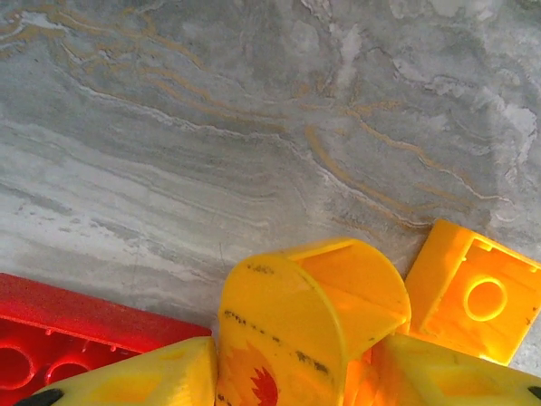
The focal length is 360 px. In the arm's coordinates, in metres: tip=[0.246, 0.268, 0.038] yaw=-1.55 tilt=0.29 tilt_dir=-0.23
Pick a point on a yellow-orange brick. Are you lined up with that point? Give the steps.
Yellow-orange brick: pixel (299, 344)
Spot straight below the gripper: (295, 351)
Offset right in the picture ≈ -0.001 m
Offset up in the picture ≈ 0.012 m
Picture right, in the arm's axes = (cos(yaw), sin(yaw)) = (cos(-1.55), sin(-1.55)) = (0.021, -1.000)
Picture up, in the arm's axes = (-sin(yaw), cos(yaw)) = (1.000, 0.021)
Move = offset right · picture right + offset up · picture up = -0.001 · (0.021, -1.000) + 0.012 · (1.000, 0.021) = (0.012, 0.001) m
New position = tip + move = (0.246, 0.268) + (0.012, 0.001) = (0.258, 0.269) m
Length of the move = √(0.012² + 0.001²) = 0.012 m
Lined up (within 0.02 m)? 0.012 < 0.02, so yes
